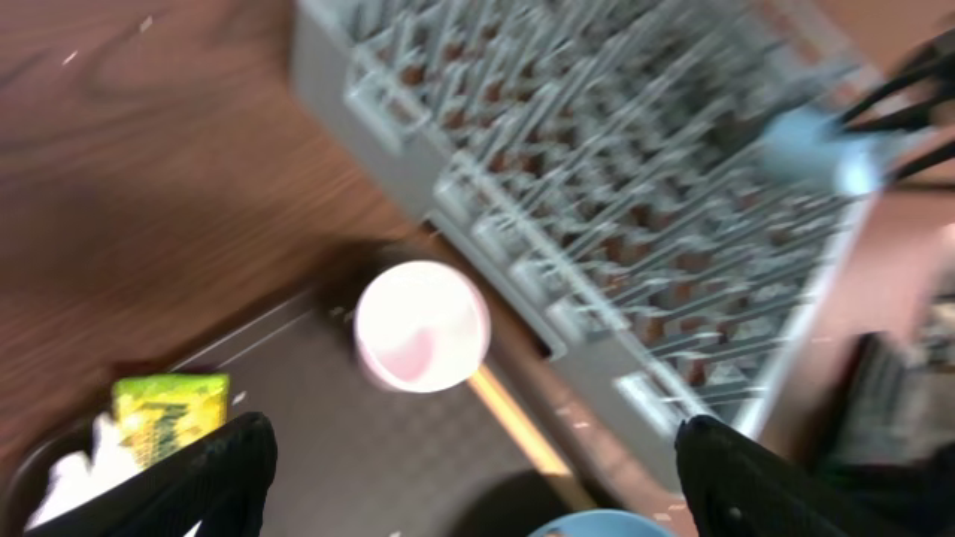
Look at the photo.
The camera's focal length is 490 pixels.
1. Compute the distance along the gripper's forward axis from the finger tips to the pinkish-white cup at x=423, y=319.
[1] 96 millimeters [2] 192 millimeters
2
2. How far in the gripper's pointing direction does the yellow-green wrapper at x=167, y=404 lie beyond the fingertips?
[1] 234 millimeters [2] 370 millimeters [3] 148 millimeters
3
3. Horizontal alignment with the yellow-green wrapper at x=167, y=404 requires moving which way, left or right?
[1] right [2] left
2
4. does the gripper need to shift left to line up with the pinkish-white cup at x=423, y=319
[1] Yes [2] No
1
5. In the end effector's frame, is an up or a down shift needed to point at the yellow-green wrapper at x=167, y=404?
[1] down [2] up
1
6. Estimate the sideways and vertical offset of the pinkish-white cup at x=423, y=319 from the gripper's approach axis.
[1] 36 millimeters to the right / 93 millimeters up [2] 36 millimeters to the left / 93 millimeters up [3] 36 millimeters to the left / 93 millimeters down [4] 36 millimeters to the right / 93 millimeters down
3
